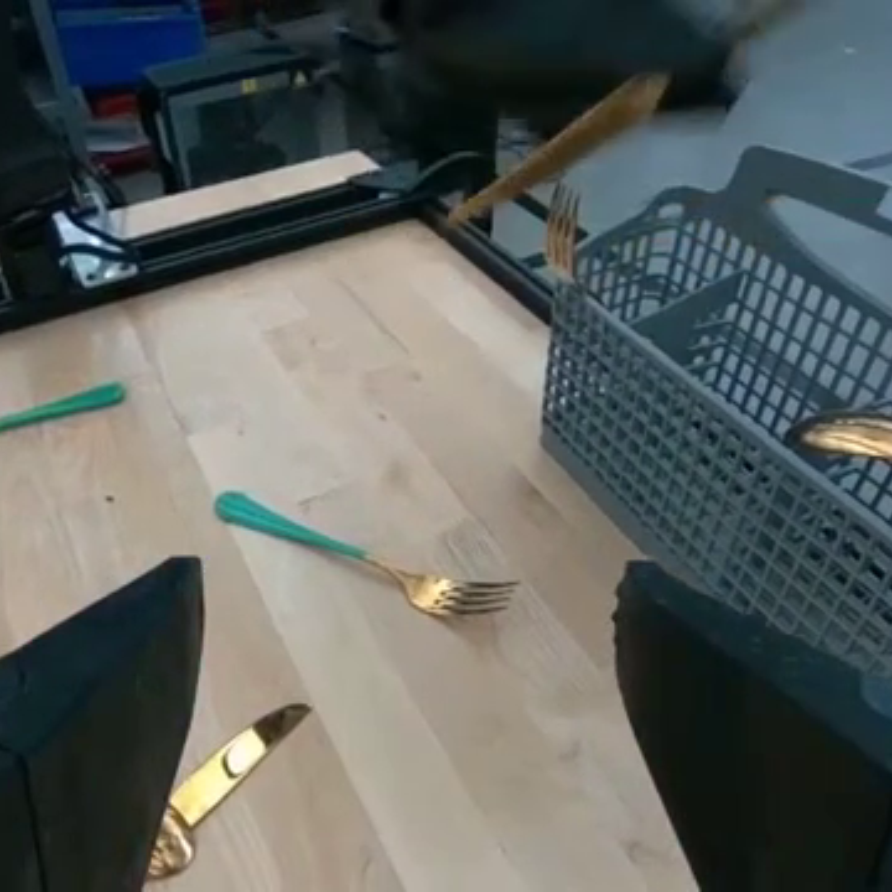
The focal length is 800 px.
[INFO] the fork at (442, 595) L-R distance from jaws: right: 5 cm
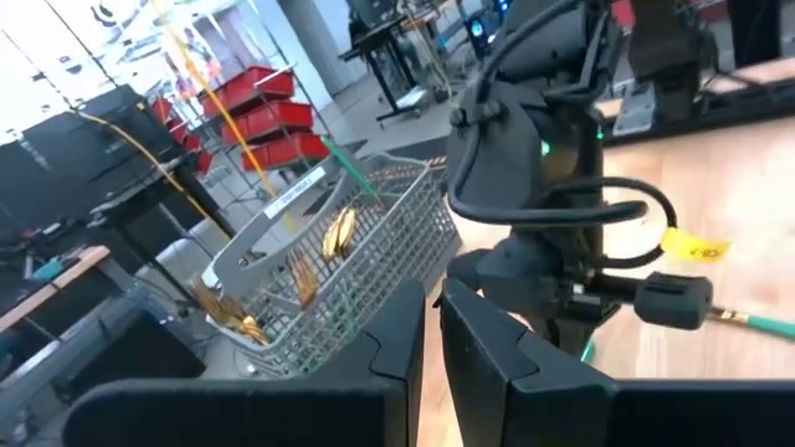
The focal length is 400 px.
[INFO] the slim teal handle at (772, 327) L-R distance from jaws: right: 27 cm
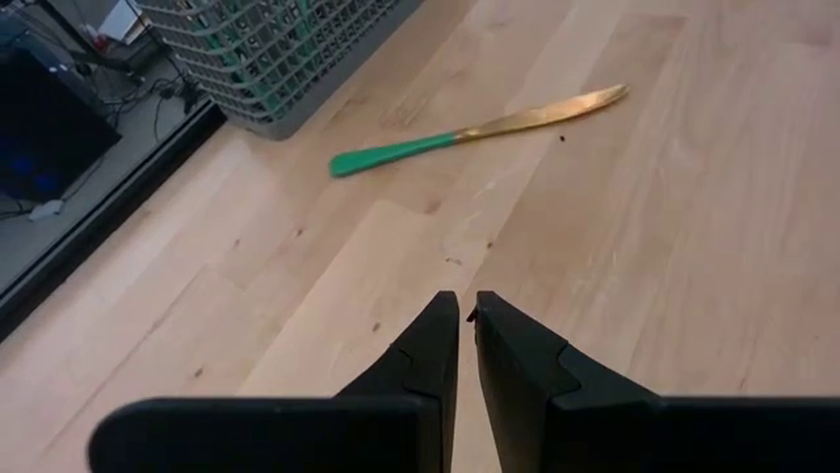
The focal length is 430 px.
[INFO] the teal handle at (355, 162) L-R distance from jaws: left: 6 cm
